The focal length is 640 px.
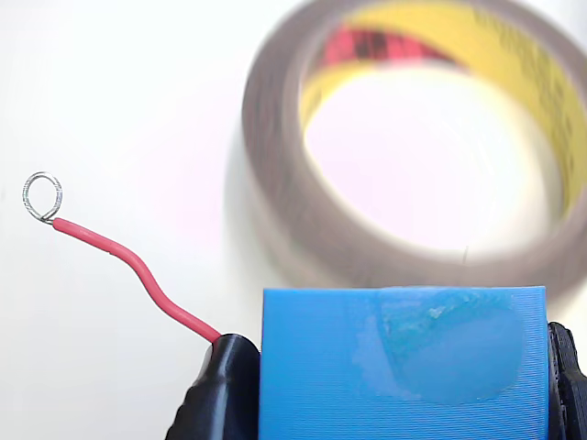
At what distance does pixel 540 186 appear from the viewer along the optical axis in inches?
12.94

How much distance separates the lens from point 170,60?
0.361 m

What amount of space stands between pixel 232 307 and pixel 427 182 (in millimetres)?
121

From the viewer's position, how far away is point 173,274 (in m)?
0.294

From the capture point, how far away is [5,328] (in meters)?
0.274

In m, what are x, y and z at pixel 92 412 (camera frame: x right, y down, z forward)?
(-0.098, 0.086, 0.257)

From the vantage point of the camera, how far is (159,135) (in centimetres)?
33.3

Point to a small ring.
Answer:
(44, 197)

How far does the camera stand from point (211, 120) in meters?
0.339

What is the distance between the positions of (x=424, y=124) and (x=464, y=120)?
2.5 cm

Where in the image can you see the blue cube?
(404, 362)

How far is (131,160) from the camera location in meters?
0.325

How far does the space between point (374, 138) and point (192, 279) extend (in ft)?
0.408

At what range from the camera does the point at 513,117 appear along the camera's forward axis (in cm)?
34.8

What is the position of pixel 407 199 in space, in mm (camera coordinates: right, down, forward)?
(50, -12, 322)

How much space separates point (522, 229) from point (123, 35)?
0.268m
